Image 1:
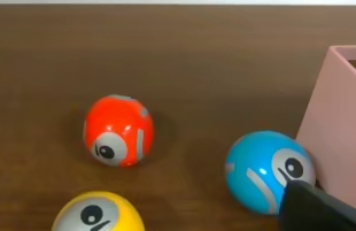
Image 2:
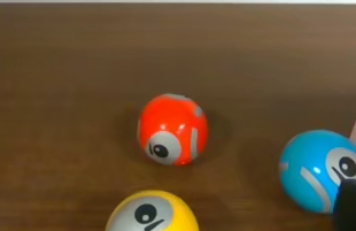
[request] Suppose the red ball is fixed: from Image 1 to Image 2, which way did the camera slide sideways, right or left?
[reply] left
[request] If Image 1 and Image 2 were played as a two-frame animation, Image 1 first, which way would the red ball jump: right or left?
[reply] right
